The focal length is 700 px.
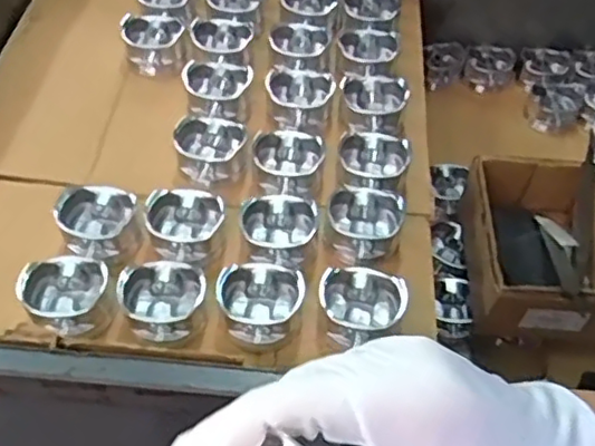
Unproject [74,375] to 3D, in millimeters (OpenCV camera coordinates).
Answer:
(-156, 106, 485)

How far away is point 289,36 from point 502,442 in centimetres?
68.3

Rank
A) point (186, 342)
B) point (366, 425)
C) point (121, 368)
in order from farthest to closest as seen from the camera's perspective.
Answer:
point (186, 342) → point (121, 368) → point (366, 425)

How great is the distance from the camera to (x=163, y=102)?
2.615ft

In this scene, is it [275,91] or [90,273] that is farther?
[275,91]

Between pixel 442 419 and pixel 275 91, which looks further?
pixel 275 91

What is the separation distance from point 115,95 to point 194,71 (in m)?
0.095

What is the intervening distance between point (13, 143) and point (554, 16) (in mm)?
790

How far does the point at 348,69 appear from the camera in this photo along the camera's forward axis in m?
0.838

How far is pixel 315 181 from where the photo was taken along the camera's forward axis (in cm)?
73.5

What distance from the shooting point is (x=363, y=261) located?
67.1cm

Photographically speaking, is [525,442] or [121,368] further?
[121,368]

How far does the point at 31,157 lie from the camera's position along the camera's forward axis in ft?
2.552

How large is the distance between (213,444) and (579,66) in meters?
1.004

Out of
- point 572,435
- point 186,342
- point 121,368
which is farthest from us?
point 186,342

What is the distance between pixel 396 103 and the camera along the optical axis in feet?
2.607

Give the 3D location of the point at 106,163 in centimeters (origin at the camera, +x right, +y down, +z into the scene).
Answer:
(-21.1, -6.6, 76.9)

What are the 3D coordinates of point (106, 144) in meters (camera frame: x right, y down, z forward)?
(-0.213, -0.088, 0.776)

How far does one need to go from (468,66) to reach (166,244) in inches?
24.53

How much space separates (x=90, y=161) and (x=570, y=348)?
58.7 cm

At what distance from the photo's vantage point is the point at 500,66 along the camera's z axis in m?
1.088

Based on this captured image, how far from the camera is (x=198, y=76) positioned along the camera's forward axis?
2.628 ft

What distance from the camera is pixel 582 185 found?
0.827 meters
